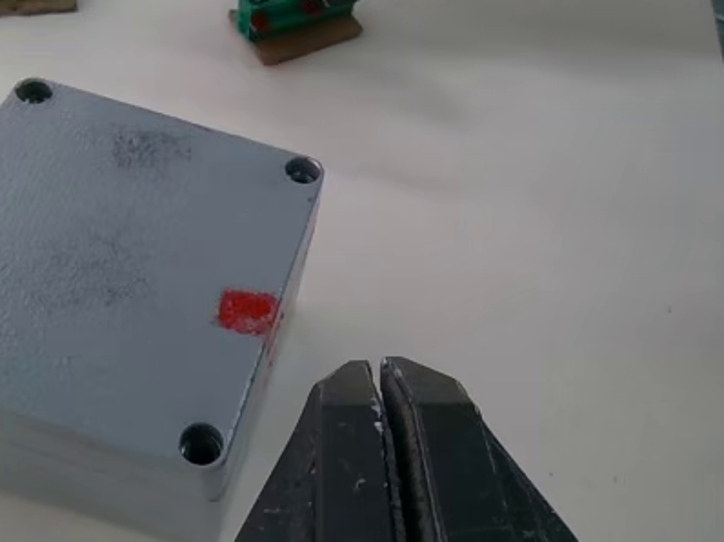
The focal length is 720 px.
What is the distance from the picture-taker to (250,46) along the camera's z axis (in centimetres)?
25.8

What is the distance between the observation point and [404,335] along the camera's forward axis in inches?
8.08

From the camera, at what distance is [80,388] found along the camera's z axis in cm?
11.4

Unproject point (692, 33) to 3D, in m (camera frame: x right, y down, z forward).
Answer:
(0.145, -0.104, 0.333)

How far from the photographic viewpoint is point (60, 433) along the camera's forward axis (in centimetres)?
11.1

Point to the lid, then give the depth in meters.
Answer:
[90,291], 0.126 meters

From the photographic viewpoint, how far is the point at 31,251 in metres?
0.128

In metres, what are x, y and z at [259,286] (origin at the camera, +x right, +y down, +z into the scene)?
(-0.019, 0.003, 0.134)

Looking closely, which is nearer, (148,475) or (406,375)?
(406,375)

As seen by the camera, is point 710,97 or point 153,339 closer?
point 153,339

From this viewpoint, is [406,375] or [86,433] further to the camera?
[86,433]

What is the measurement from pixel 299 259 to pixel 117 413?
0.165 ft

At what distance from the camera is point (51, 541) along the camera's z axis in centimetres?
15.0

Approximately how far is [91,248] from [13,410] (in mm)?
35

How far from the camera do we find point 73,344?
0.390ft

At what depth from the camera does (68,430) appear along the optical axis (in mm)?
110

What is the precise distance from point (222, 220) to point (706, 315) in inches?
6.70
